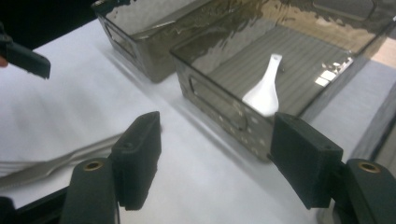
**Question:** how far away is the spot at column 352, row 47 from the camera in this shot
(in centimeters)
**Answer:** 30.2 cm

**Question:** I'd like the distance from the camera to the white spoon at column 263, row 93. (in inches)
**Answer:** 10.0 in

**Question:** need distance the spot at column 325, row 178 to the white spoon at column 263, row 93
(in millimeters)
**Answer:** 192 mm

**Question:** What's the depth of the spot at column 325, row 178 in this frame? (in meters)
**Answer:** 0.071 m

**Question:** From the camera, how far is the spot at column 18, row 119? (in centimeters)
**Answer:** 29.9 cm

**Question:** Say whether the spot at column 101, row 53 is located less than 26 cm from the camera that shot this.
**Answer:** no

